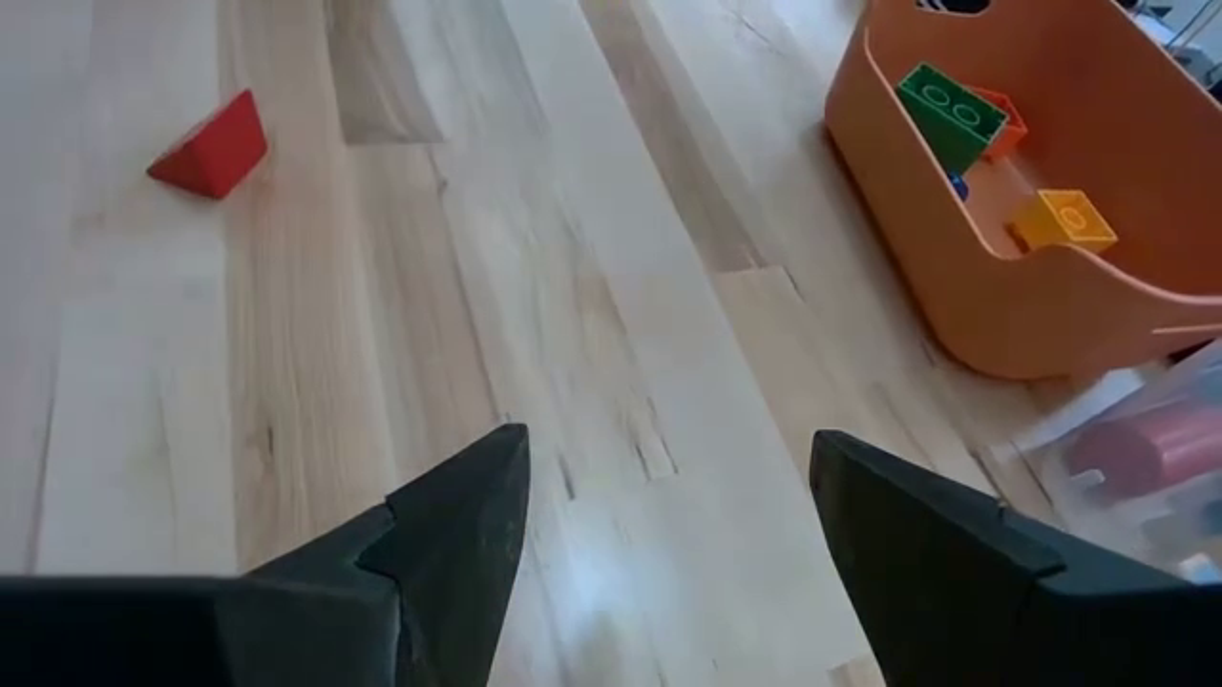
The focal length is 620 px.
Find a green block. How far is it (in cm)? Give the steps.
Position in the image: (957, 117)
Edge pixels: (900, 82), (984, 148)
Size in pixels = √((984 - 900)² + (148 - 82)²) = 107 px
Physical size ≈ 5.2 cm
Depth = focal length × physical size / size in pixels = 620 × 5.2 / 107 = 30.1 cm
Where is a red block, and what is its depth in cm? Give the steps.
Position in the image: (214, 155)
Edge pixels: (180, 186), (258, 119)
Size in pixels = √((258 - 180)² + (186 - 119)²) = 103 px
Physical size ≈ 3.6 cm
Depth = focal length × physical size / size in pixels = 620 × 3.6 / 103 = 21.7 cm
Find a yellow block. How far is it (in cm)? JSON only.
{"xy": [1058, 218], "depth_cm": 29.6}
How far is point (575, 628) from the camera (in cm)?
17.6
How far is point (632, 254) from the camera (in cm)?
25.5
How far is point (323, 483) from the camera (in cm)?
18.1
